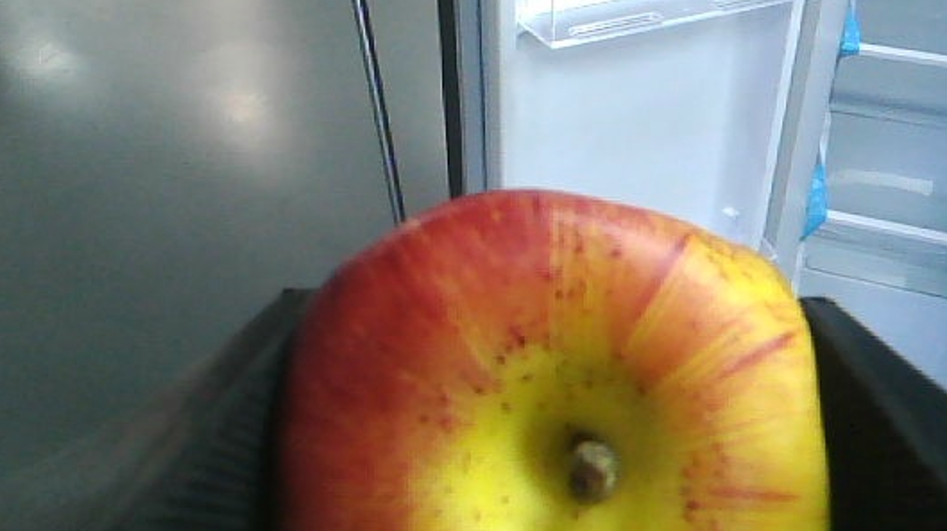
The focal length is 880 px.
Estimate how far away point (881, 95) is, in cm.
148.5
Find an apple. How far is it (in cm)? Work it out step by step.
Location: (554, 392)
Edge pixels: (285, 391), (815, 391)
Size in pixels = 815 - 285 = 530 px
True size ≈ 5.7 cm
Distance = focal length × true size / size in pixels = 880 × 5.7 / 530 = 9.5 cm
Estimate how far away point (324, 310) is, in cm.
10.0
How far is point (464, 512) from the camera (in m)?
0.091
